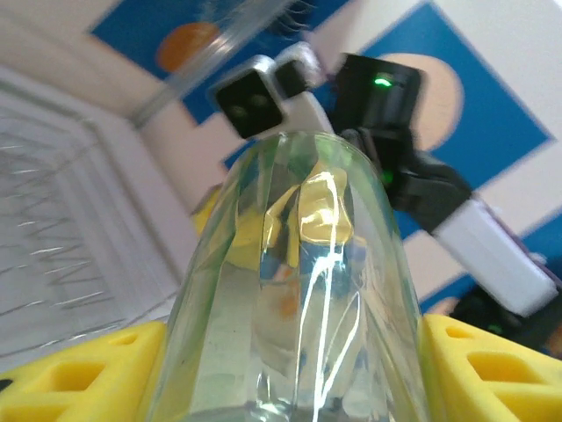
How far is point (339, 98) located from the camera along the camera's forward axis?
28.5 cm

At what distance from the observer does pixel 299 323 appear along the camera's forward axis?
0.247 ft

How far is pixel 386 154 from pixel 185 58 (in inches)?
28.31

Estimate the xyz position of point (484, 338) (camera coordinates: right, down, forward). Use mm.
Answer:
(46, 29, 77)

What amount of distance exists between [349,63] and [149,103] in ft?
2.51

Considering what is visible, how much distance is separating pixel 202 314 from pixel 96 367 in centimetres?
2.4

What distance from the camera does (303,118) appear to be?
0.23m

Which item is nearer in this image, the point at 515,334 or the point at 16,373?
the point at 16,373

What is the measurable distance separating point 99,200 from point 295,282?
0.57m

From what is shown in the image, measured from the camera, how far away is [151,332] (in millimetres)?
86

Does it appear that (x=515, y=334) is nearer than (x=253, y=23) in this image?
Yes

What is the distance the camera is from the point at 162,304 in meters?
0.54

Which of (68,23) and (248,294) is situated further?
(68,23)

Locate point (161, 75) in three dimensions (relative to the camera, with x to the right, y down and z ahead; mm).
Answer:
(-298, -335, 851)

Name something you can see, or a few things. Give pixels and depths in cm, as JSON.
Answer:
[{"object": "cup", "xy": [299, 308], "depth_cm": 7.8}]

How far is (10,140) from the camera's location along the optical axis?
0.48 m

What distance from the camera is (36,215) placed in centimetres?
43.5

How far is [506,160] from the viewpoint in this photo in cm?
73.7
